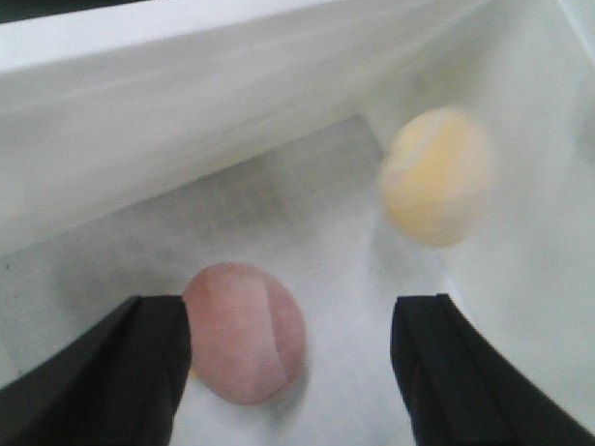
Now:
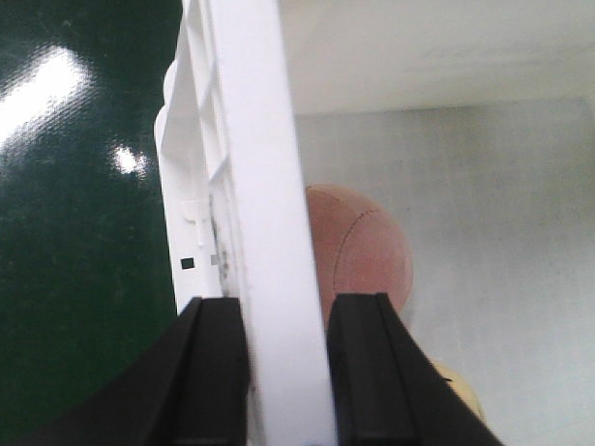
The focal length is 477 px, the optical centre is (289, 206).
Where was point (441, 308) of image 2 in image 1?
[320, 355]
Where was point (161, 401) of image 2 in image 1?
on the gripper
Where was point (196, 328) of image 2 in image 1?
on the gripper
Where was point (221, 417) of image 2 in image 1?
on the gripper
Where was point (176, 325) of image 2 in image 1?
on the gripper
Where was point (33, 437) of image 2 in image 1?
on the gripper
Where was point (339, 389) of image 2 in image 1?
on the gripper
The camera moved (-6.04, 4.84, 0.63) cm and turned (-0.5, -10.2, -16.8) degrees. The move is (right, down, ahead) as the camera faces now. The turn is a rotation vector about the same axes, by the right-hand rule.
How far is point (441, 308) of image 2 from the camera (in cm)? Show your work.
Match in image 1: (320, 355)
Lens distortion: small
Without the rotation = (320, 355) rotated by (0.5, 10.2, 16.8) degrees = (360, 368)
Parallax in x = 360 - 441 = -81 px
Pixels from centre = 360 - 289 = 71 px
Depth = (focal length * move right - pixels from centre * move ahead) / parallax = (477 * (-6.04) - 71 * 0.63) / (-81) = (-2881.08 - 44.73) / (-81) = -2925.81 / (-81) = 36.1 cm
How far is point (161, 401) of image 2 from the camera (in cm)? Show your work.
Match in image 1: it moves with the camera, so can't triangulate
Estimated depth ~ 7.3 cm
